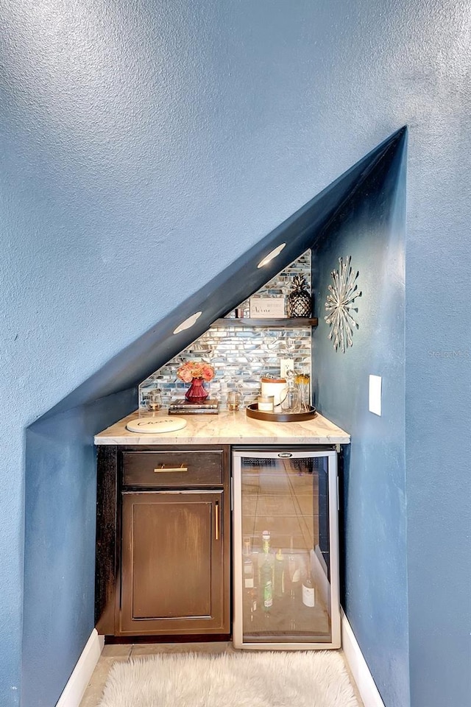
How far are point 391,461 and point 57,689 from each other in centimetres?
146

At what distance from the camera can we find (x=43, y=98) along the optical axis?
114cm

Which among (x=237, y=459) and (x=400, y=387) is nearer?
(x=400, y=387)

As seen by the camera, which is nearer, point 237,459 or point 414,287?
point 414,287

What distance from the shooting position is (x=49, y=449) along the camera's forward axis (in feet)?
4.19

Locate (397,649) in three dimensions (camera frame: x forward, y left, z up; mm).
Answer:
(1192, -541, -985)

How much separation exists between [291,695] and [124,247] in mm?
1885

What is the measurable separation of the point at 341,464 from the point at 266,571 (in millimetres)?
658

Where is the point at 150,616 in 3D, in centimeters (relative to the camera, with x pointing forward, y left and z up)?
(170, 40, -125)

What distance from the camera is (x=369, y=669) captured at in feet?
4.65

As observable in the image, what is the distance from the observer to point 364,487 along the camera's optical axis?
148 cm

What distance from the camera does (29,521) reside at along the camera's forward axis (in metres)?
1.17

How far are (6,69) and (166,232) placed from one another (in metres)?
0.70

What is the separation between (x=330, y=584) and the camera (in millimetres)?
1693

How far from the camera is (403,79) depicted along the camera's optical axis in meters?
1.18

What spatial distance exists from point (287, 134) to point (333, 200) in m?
0.38

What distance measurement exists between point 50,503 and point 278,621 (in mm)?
1240

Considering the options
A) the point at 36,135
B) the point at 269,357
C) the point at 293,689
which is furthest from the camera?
the point at 269,357

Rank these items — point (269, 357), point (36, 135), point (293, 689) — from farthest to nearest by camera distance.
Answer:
point (269, 357) > point (293, 689) > point (36, 135)

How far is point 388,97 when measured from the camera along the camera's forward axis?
1181 mm

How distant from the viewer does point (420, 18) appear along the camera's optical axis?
117cm

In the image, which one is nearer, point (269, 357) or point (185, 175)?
point (185, 175)

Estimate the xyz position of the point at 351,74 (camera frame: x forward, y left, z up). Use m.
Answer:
(1.19, -0.38, 0.93)
